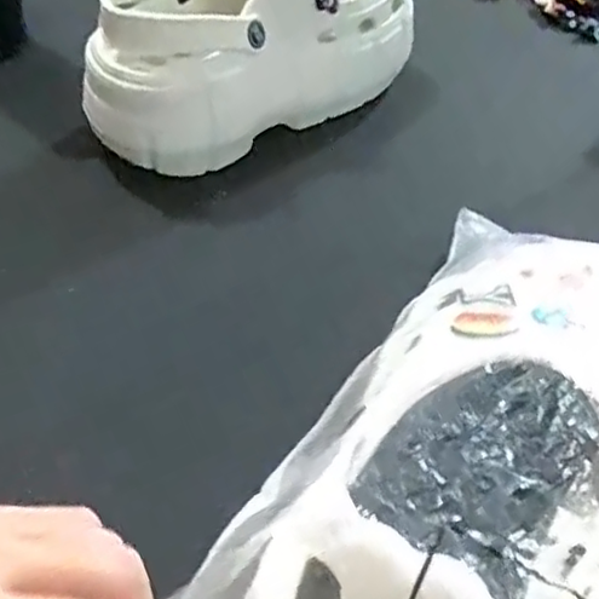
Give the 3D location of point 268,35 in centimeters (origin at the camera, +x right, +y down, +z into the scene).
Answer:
(-1.9, -15.8, 46.8)

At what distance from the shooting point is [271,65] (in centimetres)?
47.9

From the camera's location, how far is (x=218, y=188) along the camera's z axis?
1.664ft

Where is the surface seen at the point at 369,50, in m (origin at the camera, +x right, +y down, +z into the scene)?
(0.047, -0.167, 0.524)

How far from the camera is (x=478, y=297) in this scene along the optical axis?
13.42 inches

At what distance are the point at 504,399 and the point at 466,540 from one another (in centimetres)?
5.4

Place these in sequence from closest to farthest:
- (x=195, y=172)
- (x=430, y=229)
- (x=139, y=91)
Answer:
1. (x=139, y=91)
2. (x=195, y=172)
3. (x=430, y=229)

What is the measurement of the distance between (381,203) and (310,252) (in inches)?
2.55

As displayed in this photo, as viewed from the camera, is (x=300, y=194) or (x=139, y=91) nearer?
(x=139, y=91)

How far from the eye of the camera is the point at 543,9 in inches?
26.99

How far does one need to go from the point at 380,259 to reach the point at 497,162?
11.6 cm

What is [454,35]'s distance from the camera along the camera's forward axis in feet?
2.089

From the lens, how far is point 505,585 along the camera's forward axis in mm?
225

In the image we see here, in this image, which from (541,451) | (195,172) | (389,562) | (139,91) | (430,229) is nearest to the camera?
(389,562)

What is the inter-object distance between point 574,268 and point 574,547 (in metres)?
0.154

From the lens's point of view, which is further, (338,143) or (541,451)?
(338,143)

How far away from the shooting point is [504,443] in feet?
0.837

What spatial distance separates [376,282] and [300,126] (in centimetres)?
14.0

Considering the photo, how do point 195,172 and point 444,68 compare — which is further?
point 444,68

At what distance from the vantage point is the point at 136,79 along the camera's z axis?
0.431 m

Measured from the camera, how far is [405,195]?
0.548 m

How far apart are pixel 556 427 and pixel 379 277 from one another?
0.332 m

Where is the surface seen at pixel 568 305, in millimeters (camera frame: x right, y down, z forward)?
(114, 2, 334)
